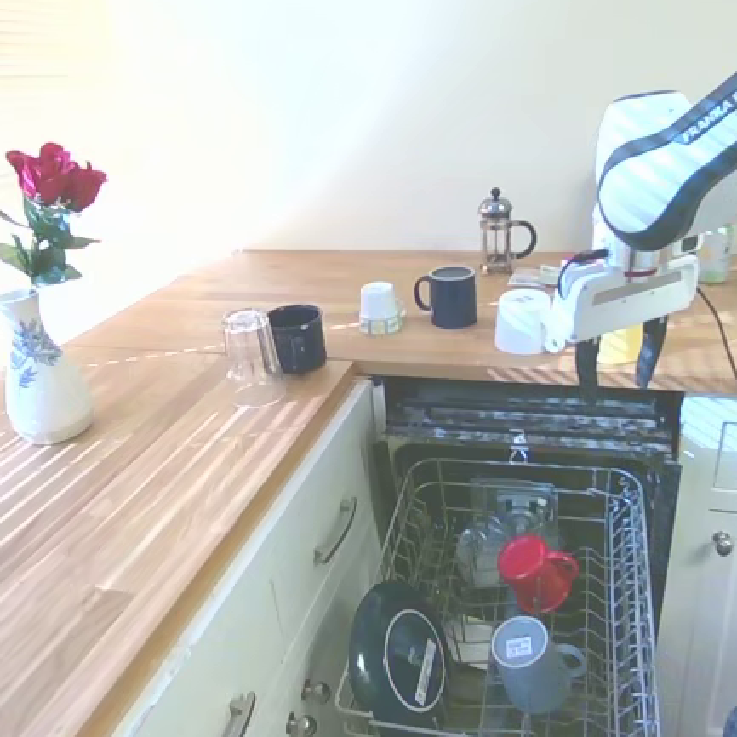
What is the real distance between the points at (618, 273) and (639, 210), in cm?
16.4
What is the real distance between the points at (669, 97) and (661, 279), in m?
0.21
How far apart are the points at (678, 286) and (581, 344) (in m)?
0.14
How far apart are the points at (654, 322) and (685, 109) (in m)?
0.25
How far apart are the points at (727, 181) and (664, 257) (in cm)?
14.3
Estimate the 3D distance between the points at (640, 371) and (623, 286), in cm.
14.3
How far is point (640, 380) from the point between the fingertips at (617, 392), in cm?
4.0
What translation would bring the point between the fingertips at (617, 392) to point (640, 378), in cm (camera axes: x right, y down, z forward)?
3.5, -1.6, 1.4
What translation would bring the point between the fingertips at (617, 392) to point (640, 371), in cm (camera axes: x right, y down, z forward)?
3.4, -2.5, 1.2
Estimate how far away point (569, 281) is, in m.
0.74
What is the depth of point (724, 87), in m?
0.53
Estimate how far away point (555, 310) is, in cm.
75.3
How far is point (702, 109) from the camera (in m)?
0.54
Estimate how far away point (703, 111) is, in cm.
54.1
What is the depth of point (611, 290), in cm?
75.5
